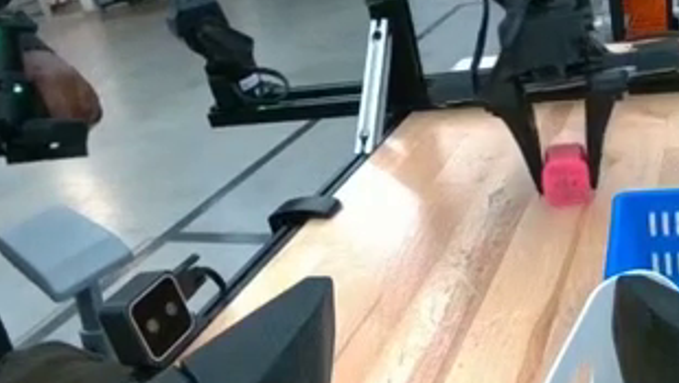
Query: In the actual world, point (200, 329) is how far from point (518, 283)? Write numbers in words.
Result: eight inches
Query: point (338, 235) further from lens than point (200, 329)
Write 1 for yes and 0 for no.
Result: 1
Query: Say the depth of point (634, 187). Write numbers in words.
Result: twenty inches
